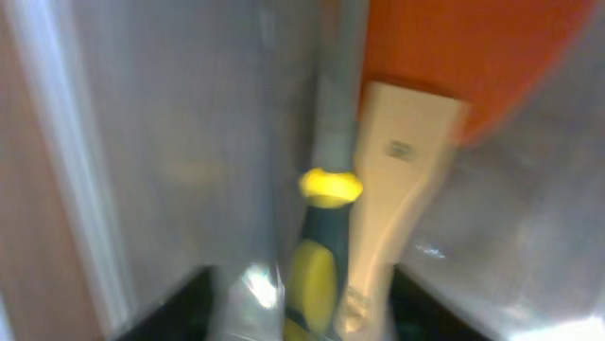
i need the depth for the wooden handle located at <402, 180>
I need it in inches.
That's 5 in.
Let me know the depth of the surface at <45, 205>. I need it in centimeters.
I'd estimate 24 cm.
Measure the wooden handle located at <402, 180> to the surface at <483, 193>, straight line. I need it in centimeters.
Close to 4 cm.
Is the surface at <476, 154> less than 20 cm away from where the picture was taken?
Yes.
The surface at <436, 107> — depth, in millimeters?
Maybe 122 mm.
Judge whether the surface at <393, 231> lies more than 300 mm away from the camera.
No.
